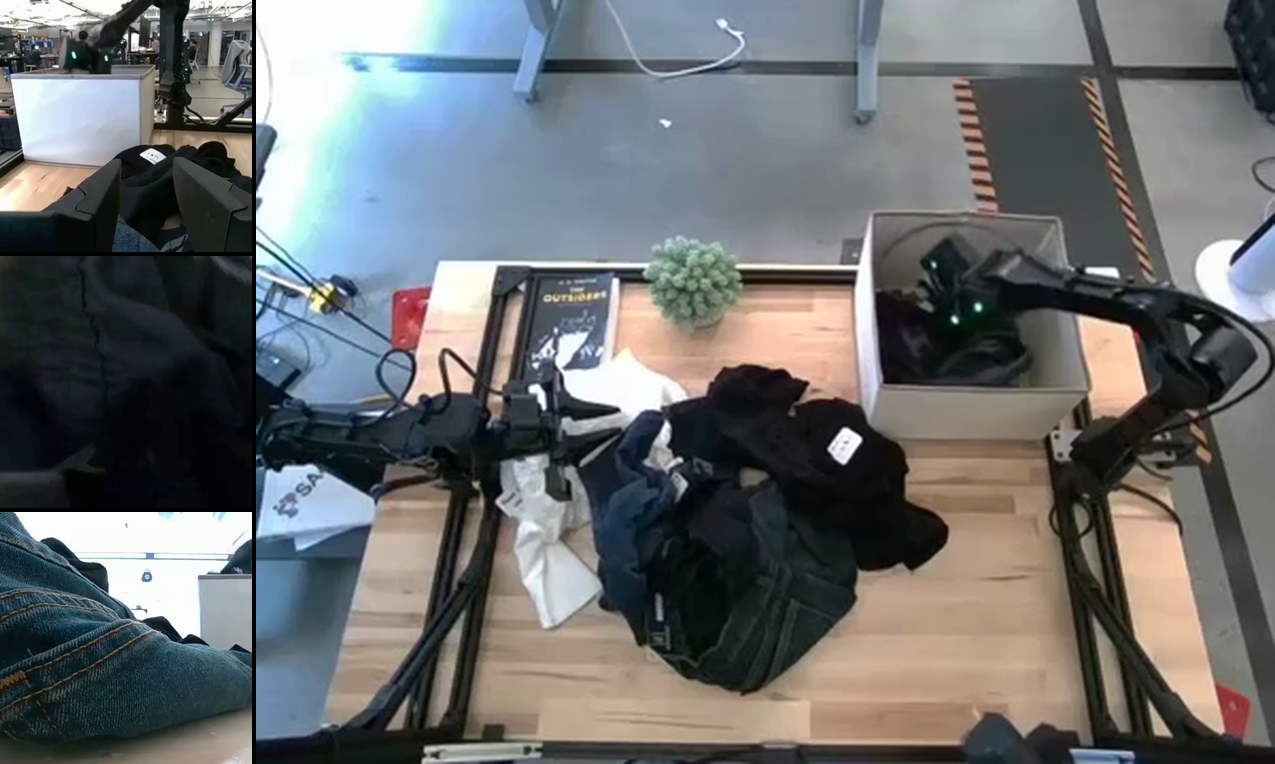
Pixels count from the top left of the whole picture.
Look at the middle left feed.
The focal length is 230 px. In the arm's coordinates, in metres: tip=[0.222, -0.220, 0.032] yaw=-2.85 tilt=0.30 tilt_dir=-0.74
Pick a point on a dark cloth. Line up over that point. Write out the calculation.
Dark cloth: at (139, 361)
Going straight down, the gripper lands at: (167, 412)
Gap right in the image ≈ -0.018 m
Gap up in the image ≈ 0.028 m
Image right, in the arm's axes = (cos(yaw), sin(yaw)) = (cos(-2.85), sin(-2.85)) = (-0.958, -0.287)
Image up, in the arm's axes = (-sin(yaw), cos(yaw)) = (0.287, -0.958)
Move = gap right * image right + gap up * image up = -0.018 * (-0.958, -0.287) + 0.028 * (0.287, -0.958) = (0.025, -0.022) m
Goal = tip + move = (0.222, -0.220) + (0.025, -0.022) = (0.247, -0.242) m
Length of the move = sqrt(0.025^2 + (-0.022)^2) = 0.033 m
Already lined up (within 0.02 m)? 0.033 >= 0.02, so no
